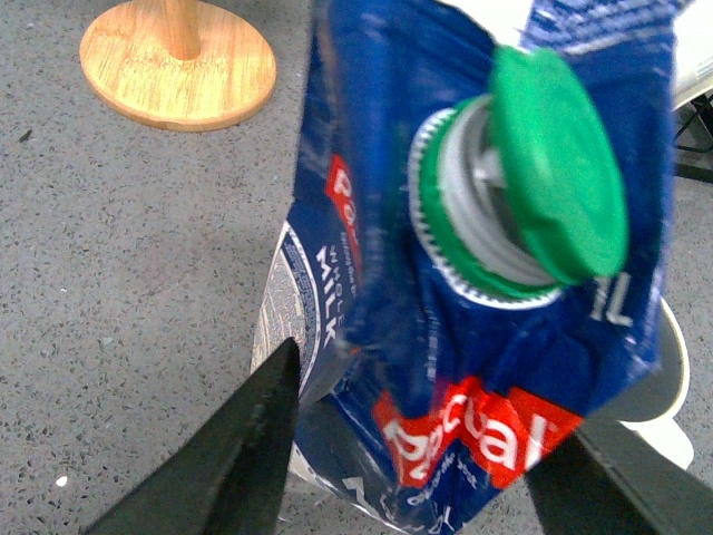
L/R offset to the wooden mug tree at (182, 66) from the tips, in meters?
left 0.130 m
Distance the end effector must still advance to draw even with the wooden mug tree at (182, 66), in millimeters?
258 mm
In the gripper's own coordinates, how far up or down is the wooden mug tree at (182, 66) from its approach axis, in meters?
up 0.039 m
